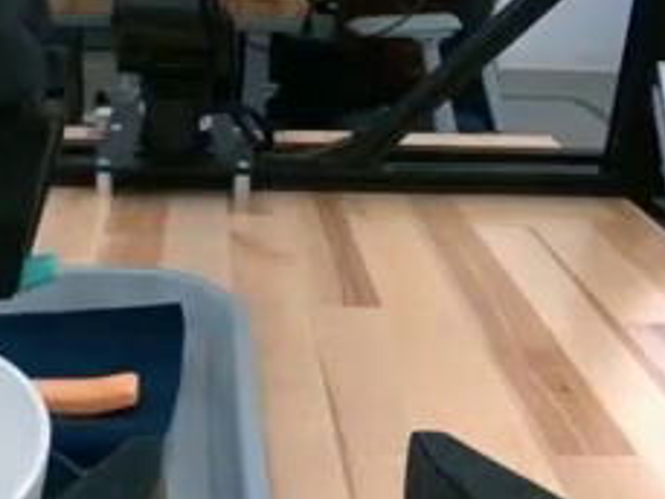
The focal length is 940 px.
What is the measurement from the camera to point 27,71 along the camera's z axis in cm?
28.4

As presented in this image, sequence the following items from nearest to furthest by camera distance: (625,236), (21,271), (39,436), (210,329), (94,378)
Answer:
(39,436) → (21,271) → (94,378) → (210,329) → (625,236)

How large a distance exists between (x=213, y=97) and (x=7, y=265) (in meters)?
0.412

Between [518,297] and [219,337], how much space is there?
0.205 meters

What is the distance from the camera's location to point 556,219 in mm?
738

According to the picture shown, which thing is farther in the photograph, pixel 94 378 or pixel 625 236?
pixel 625 236

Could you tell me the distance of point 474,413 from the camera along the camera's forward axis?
458 millimetres

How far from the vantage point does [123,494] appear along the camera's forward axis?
0.276ft

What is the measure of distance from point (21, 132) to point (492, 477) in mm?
278

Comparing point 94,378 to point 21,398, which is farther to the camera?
point 94,378

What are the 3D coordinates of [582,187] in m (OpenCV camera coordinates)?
(0.198, -0.049, 0.798)

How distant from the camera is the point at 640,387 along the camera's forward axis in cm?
49.7

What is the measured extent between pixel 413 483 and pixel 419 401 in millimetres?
367

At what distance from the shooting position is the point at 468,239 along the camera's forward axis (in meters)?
0.686

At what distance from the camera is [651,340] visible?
55.1 centimetres

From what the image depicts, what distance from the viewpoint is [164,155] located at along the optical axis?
0.741m

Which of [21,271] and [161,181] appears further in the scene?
[161,181]

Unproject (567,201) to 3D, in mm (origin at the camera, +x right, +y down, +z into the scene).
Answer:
(182, -36, 778)

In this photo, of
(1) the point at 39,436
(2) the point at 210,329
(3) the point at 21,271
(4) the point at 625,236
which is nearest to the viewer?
(1) the point at 39,436

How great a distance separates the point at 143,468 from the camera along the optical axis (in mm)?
92

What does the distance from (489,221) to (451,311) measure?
0.172 metres

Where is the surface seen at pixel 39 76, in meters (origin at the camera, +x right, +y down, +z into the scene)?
(-0.091, -0.053, 0.286)

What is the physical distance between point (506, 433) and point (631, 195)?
0.403 meters
